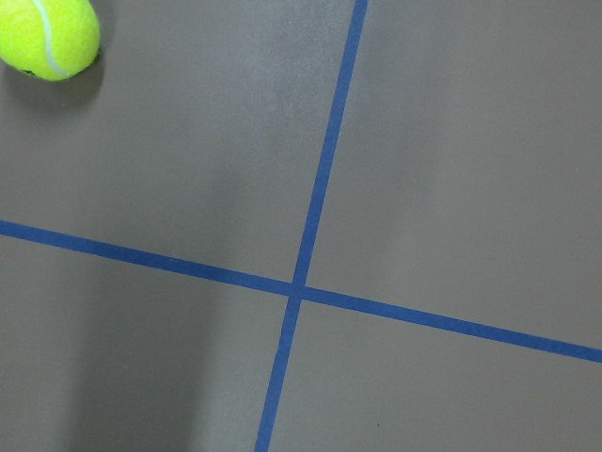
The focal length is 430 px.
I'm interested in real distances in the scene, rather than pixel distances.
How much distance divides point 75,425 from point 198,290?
0.13m

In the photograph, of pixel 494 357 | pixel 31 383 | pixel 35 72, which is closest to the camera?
pixel 35 72

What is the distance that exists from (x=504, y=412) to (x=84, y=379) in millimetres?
317

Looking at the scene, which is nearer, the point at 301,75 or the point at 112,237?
the point at 112,237

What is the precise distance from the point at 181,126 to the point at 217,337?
0.16 metres

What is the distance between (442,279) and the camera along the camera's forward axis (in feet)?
1.11

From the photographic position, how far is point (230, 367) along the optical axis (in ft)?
1.05

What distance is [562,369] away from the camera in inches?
13.55

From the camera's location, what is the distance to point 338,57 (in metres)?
0.34

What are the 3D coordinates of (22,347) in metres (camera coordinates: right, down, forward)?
(-0.198, 0.088, 0.307)

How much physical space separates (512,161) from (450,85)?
0.262 ft

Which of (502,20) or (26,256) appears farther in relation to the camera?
(502,20)

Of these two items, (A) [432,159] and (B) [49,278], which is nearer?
(B) [49,278]

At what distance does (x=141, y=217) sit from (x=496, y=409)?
308 mm

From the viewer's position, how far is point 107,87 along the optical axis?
323mm

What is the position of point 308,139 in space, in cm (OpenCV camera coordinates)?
(0.6, -6.6, 33.7)

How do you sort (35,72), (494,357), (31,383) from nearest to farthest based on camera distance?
(35,72)
(31,383)
(494,357)

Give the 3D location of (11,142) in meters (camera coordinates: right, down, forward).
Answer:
(-0.211, -0.059, 0.314)

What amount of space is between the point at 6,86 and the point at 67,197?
0.306 ft

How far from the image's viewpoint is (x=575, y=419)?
1.125 feet

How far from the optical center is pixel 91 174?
31.9 centimetres

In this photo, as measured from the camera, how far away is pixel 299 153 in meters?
0.34

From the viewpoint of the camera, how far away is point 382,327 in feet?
1.09
